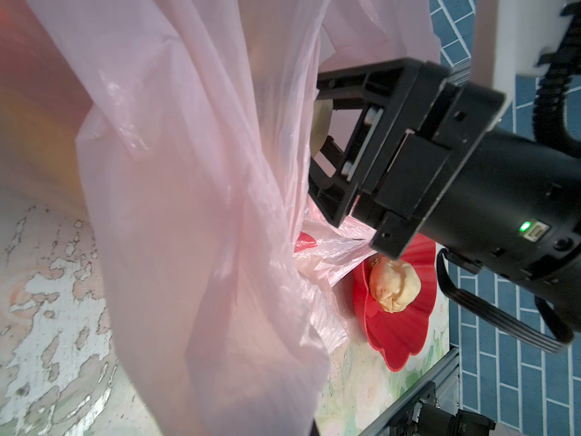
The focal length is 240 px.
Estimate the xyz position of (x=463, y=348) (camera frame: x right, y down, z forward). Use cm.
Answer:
(50.4, 35.6, 70.0)

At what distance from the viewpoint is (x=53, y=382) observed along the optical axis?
143 millimetres

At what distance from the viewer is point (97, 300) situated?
162 mm

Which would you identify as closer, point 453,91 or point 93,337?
point 453,91

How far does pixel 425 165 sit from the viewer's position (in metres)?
0.09

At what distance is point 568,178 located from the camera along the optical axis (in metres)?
0.10

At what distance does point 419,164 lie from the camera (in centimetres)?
9.1

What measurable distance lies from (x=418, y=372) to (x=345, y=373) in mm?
282

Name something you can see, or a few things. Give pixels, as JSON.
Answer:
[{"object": "pale-pink plastic bag", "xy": [190, 226]}]

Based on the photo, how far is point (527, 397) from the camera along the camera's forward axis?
59.0cm

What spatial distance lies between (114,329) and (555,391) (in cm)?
89.6

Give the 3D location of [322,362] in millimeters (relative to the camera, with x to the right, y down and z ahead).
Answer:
(12, 50, 87)

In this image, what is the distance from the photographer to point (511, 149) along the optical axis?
0.330 feet

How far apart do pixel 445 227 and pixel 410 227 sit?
0.03 m

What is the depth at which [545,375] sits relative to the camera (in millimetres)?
573

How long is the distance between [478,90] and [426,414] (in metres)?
0.58

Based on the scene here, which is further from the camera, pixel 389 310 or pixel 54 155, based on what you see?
pixel 389 310

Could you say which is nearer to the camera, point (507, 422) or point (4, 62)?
point (4, 62)
